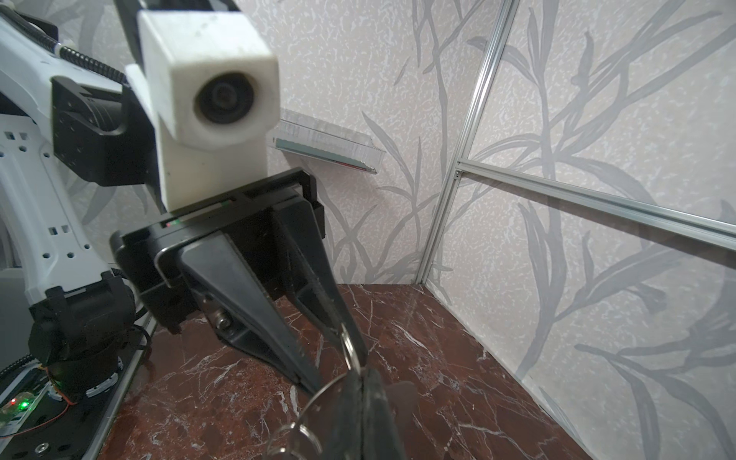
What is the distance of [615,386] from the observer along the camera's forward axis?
1.488 feet

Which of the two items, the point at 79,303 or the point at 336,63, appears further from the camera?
the point at 336,63

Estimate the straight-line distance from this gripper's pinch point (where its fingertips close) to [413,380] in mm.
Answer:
474

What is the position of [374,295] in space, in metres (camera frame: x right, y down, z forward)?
(0.045, 0.171, 0.744)

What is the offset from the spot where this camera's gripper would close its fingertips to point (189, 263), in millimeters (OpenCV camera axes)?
(-67, -38, 11)

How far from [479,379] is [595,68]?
636mm

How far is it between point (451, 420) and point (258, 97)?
1.747ft

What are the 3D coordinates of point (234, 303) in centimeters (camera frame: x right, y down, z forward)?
(-4.9, 2.6, 10.3)

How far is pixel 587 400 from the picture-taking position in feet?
1.59

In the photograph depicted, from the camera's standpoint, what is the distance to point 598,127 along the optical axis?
19.89 inches

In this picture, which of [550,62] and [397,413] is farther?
[550,62]

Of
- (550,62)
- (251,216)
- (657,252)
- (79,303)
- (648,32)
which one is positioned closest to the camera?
(251,216)

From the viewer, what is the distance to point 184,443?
32.7 centimetres

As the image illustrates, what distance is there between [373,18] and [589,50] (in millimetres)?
460

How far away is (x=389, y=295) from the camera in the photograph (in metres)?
0.77

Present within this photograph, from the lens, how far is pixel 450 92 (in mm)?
734

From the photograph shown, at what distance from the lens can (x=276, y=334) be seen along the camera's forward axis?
102 millimetres

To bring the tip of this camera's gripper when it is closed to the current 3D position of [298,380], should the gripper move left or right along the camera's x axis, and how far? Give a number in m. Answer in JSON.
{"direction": "left", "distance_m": 0.024}

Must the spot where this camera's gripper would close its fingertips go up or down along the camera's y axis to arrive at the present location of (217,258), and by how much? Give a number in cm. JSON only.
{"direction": "up", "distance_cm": 4.0}

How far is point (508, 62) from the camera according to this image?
0.69 m

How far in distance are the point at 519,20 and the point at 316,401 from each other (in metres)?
0.91

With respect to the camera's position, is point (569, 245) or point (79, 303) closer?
point (79, 303)

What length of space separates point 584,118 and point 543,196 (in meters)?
0.16

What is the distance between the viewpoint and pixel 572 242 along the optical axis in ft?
1.74

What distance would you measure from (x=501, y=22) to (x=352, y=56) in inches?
16.62

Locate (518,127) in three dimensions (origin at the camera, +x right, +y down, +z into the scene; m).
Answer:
(0.404, -0.246, 0.651)

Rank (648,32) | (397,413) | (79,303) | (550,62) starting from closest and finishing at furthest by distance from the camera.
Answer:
(79,303)
(397,413)
(648,32)
(550,62)
